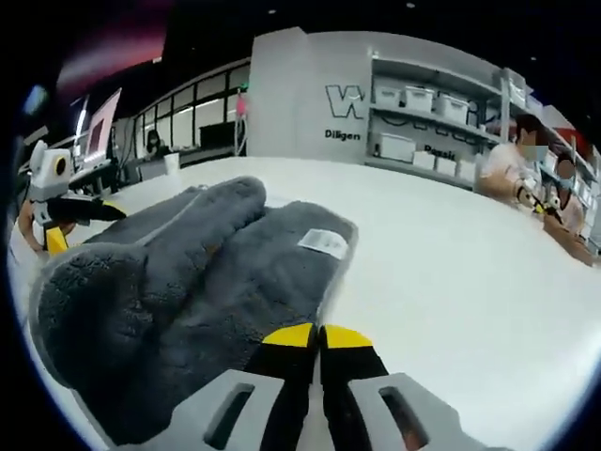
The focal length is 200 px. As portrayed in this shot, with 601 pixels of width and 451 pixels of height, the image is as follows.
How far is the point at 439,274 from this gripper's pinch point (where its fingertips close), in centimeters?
14.0

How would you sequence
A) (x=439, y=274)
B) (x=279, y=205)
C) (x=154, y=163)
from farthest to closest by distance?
(x=154, y=163) → (x=279, y=205) → (x=439, y=274)

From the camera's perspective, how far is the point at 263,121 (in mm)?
2384

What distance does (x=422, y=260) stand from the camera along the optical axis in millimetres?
208

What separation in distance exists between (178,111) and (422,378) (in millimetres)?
5431

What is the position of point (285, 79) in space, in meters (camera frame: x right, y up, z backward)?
(-0.351, 2.073, -2.056)

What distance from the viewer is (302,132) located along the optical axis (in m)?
2.412

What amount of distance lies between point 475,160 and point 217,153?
10.903 ft

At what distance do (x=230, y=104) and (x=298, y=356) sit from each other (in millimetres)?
4101

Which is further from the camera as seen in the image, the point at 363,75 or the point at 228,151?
the point at 228,151

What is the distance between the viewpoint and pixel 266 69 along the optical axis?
199.2 centimetres

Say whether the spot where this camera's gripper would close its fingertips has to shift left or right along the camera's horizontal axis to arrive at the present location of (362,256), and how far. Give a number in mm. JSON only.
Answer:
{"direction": "right", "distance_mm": 43}

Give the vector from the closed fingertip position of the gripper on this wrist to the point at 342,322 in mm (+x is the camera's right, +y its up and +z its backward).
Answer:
(11, -9, -6)

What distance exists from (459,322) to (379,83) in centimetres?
267.2

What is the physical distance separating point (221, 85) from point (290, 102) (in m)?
1.993

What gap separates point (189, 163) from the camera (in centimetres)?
190.8

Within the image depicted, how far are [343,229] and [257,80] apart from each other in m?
2.930

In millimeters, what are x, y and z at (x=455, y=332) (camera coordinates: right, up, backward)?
(116, -79, -115)

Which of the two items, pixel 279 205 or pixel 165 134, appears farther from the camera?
pixel 165 134

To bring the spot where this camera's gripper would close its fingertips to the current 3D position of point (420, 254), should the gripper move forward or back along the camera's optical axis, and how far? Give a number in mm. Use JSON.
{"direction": "forward", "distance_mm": 93}

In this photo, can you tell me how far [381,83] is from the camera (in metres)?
1.816

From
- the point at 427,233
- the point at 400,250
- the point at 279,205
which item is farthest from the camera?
the point at 279,205

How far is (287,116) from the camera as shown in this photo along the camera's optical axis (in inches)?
91.31

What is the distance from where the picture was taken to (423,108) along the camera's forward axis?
4.499 ft

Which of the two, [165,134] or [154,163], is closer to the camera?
[154,163]

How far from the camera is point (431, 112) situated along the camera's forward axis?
1.494m

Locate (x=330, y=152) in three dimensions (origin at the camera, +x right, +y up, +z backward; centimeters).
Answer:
(23.7, 107.2, -246.3)
